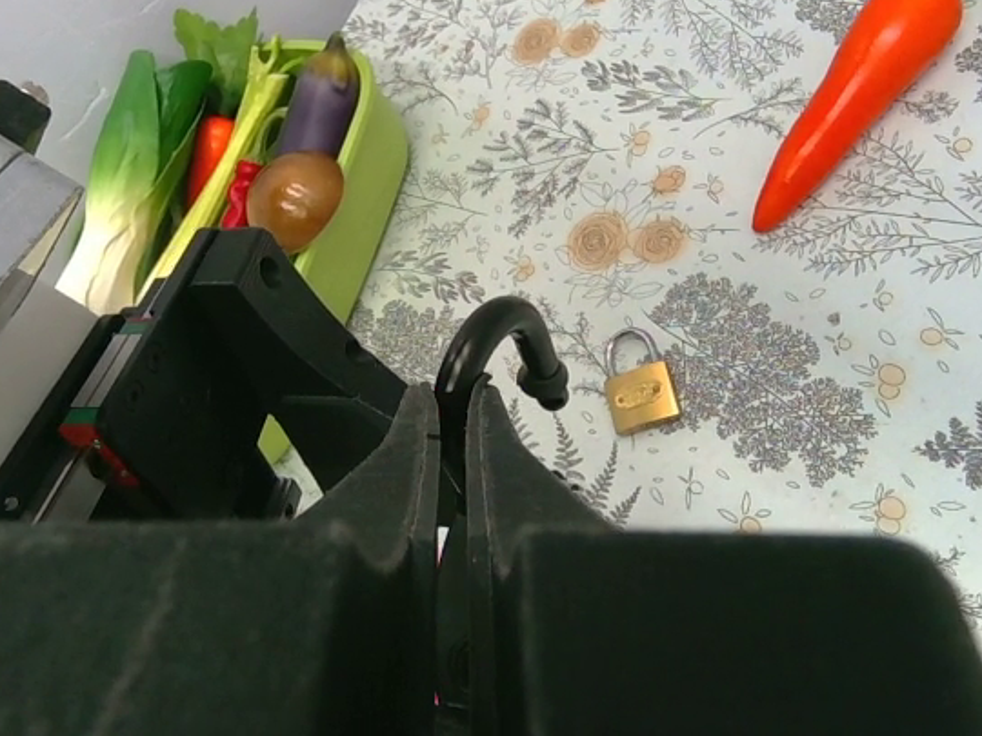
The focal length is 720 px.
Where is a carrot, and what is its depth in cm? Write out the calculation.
Position in the image: (910, 20)
Opposite edges: (851, 25), (918, 75)
Size in the image = √((918 - 851)² + (75 - 25)²) = 84 px
Actual size ≈ 4.0 cm
Distance from the camera = focal length × actual size / size in the image = 720 × 4.0 / 84 = 34.3 cm
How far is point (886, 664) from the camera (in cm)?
3.0
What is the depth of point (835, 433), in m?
0.331
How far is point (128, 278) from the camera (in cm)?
58.3
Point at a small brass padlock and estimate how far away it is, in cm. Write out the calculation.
Position in the image: (639, 395)
Opposite edges: (605, 387), (668, 369)
Size in the image = √((668 - 605)² + (387 - 369)²) = 66 px
Actual size ≈ 3.5 cm
Distance from the camera = focal length × actual size / size in the image = 720 × 3.5 / 66 = 38.2 cm
